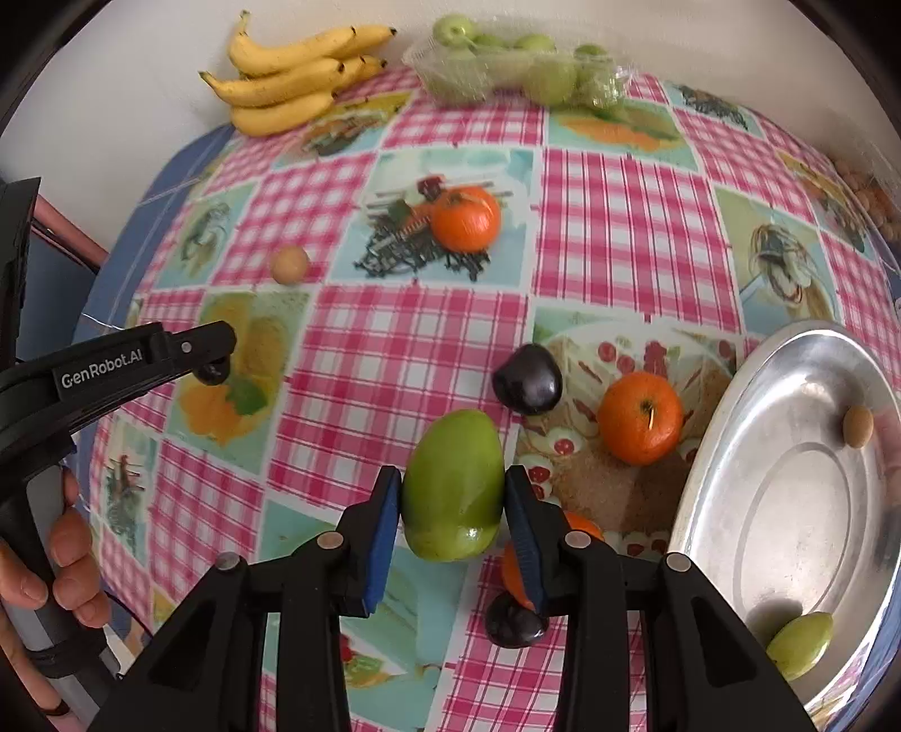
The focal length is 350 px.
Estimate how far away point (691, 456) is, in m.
0.13
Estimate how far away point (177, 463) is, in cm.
18.7
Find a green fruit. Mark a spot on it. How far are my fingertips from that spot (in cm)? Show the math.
Where the fingertips would meet: at (452, 481), depth ≈ 12.9 cm
Green fruit: at (451, 494), depth ≈ 10.3 cm
Forward = object depth - fingertip depth = 10.3 - 12.9 = -2.6 cm
Right of the fingertips ≈ 0.0 cm
Down from the fingertips ≈ -0.4 cm
Distance = √(forward² + right² + down²) = √((-2.6)² + 0.0² + (-0.4)²) = 2.6 cm
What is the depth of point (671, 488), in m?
0.13
